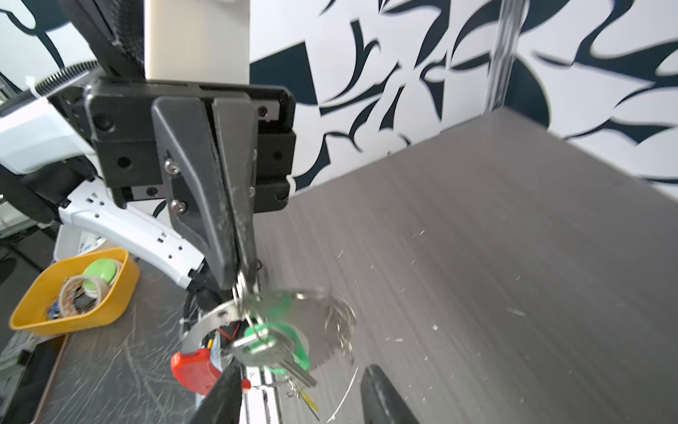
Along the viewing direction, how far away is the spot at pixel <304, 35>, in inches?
23.0in
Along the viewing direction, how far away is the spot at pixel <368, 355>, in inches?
17.5in
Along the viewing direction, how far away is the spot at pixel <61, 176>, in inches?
13.3in
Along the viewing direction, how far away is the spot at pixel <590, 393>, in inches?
15.1in
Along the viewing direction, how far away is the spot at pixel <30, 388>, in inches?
18.4in
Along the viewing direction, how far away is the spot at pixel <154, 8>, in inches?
4.2in
